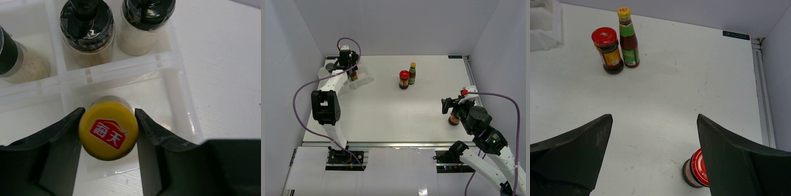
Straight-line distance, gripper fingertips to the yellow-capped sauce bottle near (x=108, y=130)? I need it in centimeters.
5.0 cm.

